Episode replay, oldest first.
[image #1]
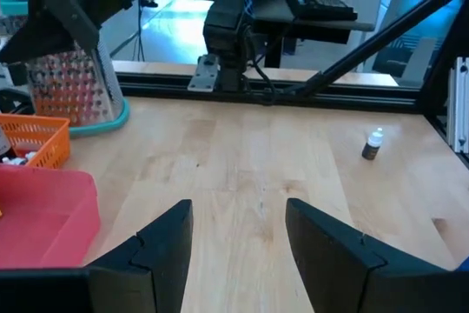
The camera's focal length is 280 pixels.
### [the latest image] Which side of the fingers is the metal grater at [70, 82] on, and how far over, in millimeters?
237 mm left

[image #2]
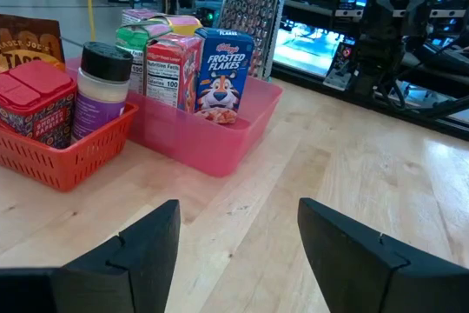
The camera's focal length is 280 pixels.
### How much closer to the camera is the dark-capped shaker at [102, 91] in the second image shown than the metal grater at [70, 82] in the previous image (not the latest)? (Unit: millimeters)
187 mm

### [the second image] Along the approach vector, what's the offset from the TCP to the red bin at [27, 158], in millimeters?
134 mm

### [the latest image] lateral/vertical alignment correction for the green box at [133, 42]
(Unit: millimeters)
95 mm left, 70 mm up

